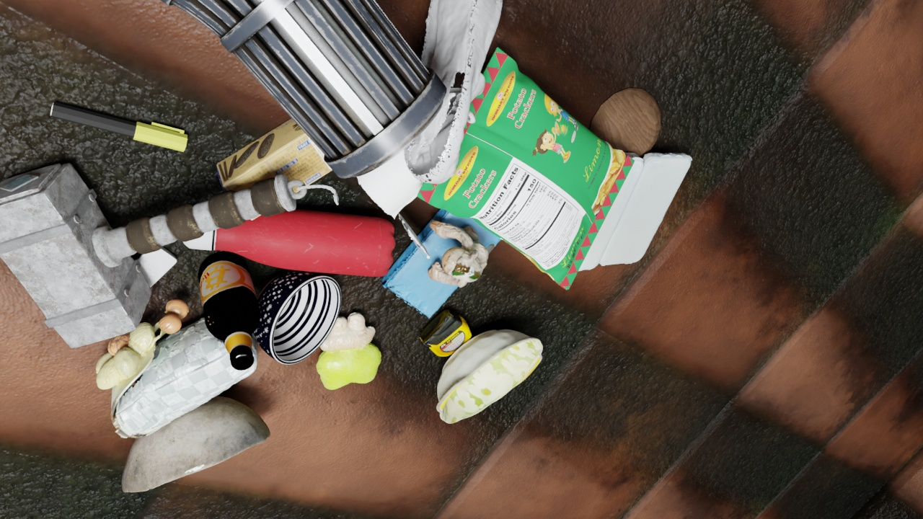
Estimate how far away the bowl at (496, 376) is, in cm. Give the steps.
Edge pixels: (436, 409), (539, 339)
Real size parallel to the image plane ≈ 18.8 cm
Size in pixels = √((539 − 436)² + (409 − 339)²) = 125 px
Focal length ≈ 660 px
Distance = focal length × real size / size in pixels = 660 × 18.8 / 125 = 99.3 cm
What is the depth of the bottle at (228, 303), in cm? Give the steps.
Edge pixels: (222, 252), (239, 370)
Real size parallel to the image plane ≈ 13.3 cm
Size in pixels = √((239 − 222)² + (370 − 252)²) = 119 px
Distance = focal length × real size / size in pixels = 660 × 13.3 / 119 = 73.8 cm
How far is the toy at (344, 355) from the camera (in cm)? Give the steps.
Edge pixels: (351, 312), (350, 383)
Real size parallel to the image plane ≈ 9.8 cm
Size in pixels = √((351 − 350)² + (383 − 312)²) = 71 px
Distance = focal length × real size / size in pixels = 660 × 9.8 / 71 = 91.1 cm
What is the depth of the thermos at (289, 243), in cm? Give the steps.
Edge pixels: (184, 243), (392, 263)
Real size parallel to the image plane ≈ 24.6 cm
Size in pixels = √((392 − 184)² + (263 − 243)²) = 209 px
Distance = focal length × real size / size in pixels = 660 × 24.6 / 209 = 77.7 cm
